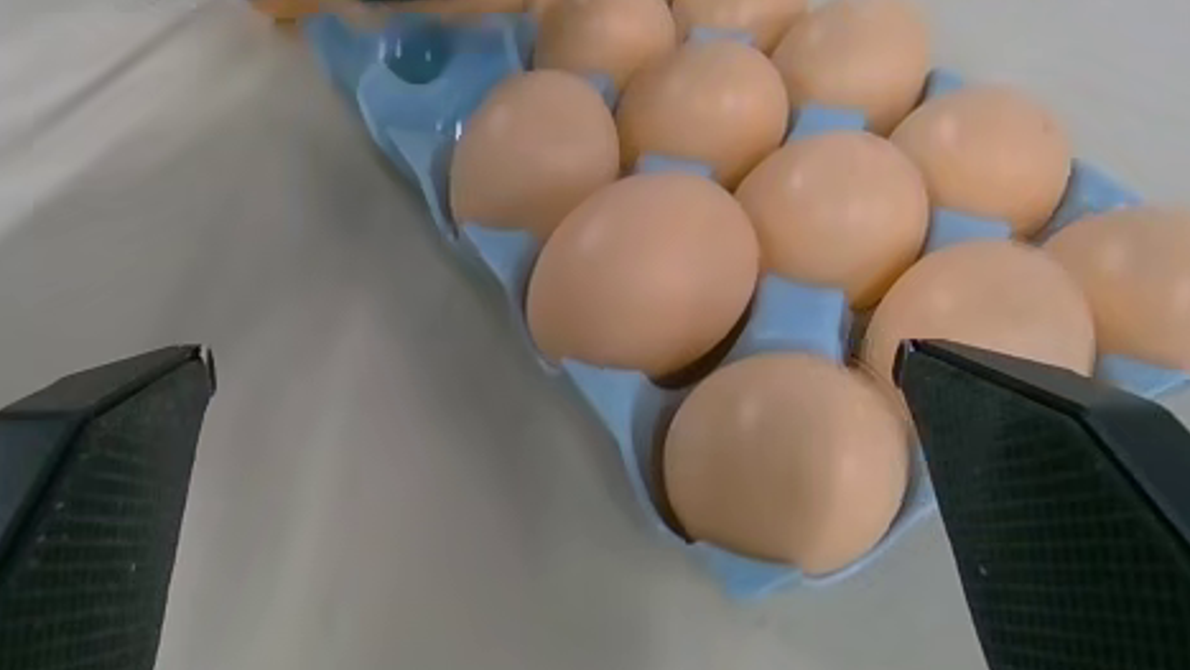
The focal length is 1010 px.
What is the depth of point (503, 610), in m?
0.194
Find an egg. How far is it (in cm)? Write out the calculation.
Position in the image: (643, 273)
Endpoints: (541, 253), (752, 289)
Apparent size = √((752 - 541)² + (289 - 253)²) = 214 px
True size ≈ 4.5 cm
Distance from the camera = focal length · true size / apparent size = 1010 · 4.5 / 214 = 21.2 cm
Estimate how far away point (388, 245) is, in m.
0.281
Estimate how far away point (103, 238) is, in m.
0.287
